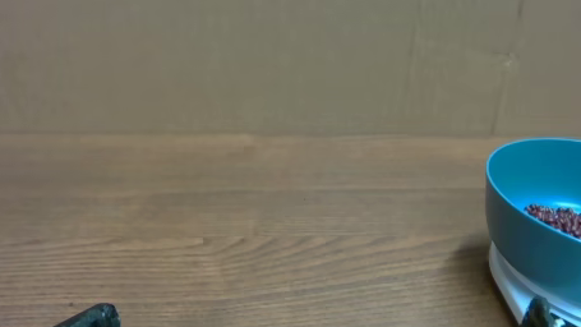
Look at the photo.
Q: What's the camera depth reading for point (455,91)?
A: Close to 59.6cm.
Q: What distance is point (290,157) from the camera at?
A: It's 55.3cm away.
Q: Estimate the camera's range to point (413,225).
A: It's 41.5cm away.
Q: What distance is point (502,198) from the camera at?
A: I'd estimate 28.8cm.
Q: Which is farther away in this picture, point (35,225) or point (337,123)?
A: I think point (337,123).
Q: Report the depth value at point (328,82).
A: I'd say 59.3cm.
